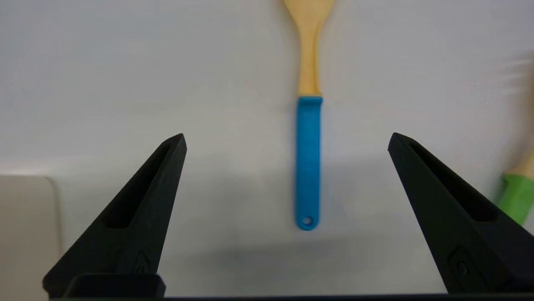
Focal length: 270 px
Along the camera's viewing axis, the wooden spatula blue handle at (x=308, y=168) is 161 millimeters out.
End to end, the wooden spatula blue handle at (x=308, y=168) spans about 79 millimeters.
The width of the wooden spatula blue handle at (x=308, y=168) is 14 millimeters.
